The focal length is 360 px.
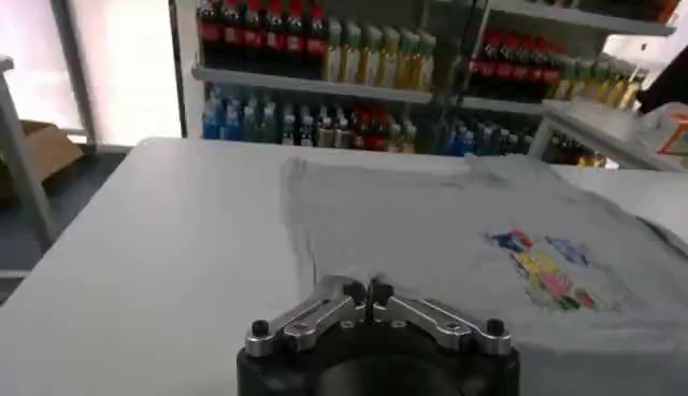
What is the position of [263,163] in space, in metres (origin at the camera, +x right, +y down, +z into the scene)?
(-0.129, -0.063, 0.563)

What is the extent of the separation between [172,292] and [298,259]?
0.13m

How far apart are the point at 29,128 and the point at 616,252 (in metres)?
2.28

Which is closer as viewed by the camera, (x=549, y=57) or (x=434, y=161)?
(x=434, y=161)

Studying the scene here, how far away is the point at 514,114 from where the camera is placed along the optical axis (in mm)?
1694

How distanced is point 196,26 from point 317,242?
1107 mm

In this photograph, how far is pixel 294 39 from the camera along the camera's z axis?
1.22 meters

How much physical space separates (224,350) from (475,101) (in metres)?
1.38

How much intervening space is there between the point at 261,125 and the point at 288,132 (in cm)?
10.4

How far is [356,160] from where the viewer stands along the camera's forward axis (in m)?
0.62

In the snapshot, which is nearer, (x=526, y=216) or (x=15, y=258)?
(x=526, y=216)

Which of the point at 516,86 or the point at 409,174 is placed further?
the point at 516,86

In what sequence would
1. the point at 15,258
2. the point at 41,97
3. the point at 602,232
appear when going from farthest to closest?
the point at 41,97 → the point at 15,258 → the point at 602,232

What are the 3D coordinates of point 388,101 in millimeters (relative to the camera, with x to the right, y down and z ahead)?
(192, -445, 1565)

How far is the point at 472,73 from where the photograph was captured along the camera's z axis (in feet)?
4.57

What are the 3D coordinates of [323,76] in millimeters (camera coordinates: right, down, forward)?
(-82, -464, 1311)

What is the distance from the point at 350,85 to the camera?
1.30m

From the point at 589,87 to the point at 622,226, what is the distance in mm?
1227

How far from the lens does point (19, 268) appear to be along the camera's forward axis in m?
1.26

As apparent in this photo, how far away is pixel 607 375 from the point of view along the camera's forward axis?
306mm

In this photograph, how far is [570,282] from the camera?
1.376 ft

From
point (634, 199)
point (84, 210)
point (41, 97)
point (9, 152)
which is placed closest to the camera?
point (84, 210)

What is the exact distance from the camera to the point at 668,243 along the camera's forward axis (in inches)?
20.80
